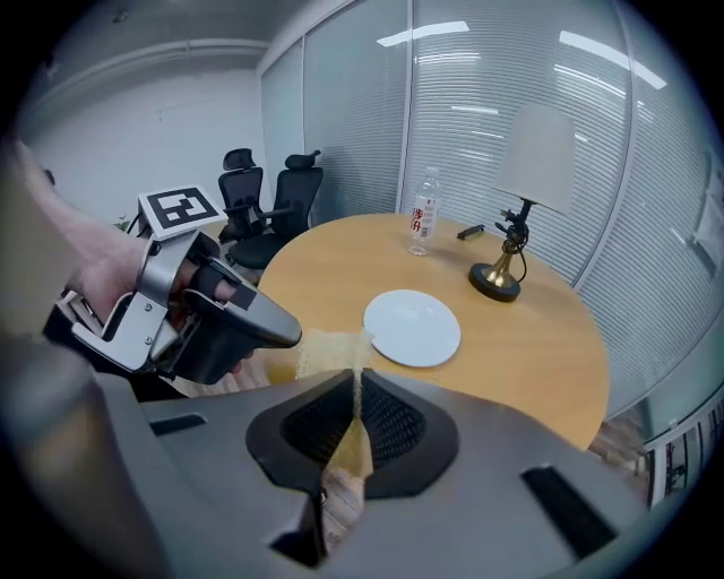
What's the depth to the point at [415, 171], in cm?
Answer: 86.7 centimetres
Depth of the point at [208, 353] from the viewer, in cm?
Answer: 11.6 centimetres
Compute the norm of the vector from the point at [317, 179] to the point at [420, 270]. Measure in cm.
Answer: 117.2 centimetres
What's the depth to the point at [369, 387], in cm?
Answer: 9.3 centimetres
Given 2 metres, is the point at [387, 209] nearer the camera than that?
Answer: yep
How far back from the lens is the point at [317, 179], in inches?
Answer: 45.1 inches
